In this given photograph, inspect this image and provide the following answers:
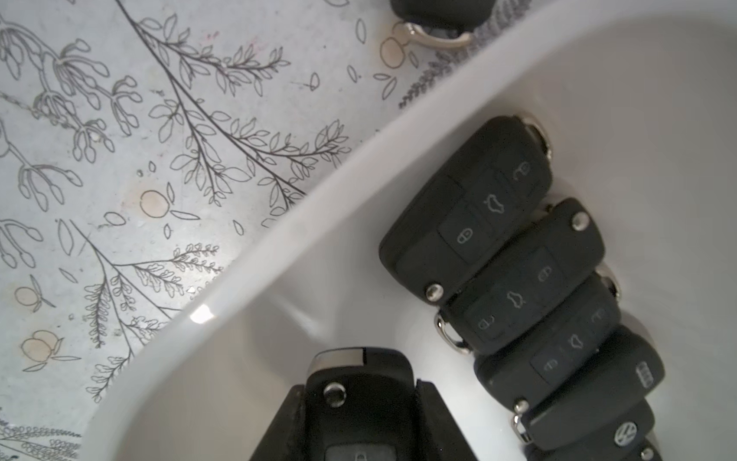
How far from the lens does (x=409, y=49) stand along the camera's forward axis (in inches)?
3.92

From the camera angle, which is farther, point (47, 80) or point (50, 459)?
point (50, 459)

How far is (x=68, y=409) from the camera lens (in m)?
0.11

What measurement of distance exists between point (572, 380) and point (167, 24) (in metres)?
0.20

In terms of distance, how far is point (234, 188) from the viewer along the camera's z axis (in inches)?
3.99

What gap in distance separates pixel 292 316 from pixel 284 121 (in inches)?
2.75

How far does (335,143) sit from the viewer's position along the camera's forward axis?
0.10 meters

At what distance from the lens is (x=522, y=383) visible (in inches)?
4.93

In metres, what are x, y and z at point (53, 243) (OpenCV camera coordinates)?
(-0.107, 0.004, 0.095)

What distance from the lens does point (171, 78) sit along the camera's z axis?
89 millimetres

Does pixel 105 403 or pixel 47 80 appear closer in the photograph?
pixel 47 80

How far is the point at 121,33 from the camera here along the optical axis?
3.29 inches

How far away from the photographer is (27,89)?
0.272 ft

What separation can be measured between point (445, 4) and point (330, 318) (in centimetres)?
10.8

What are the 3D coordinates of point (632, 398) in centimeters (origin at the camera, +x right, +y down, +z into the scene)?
(11.8, 7.1, 13.5)

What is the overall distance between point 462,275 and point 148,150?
0.11 meters

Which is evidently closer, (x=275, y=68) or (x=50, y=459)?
(x=275, y=68)

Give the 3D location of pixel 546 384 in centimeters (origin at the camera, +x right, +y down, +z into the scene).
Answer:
(7.6, 6.2, 12.8)

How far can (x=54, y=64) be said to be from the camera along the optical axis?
3.25 inches

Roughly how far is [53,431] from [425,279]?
159 mm
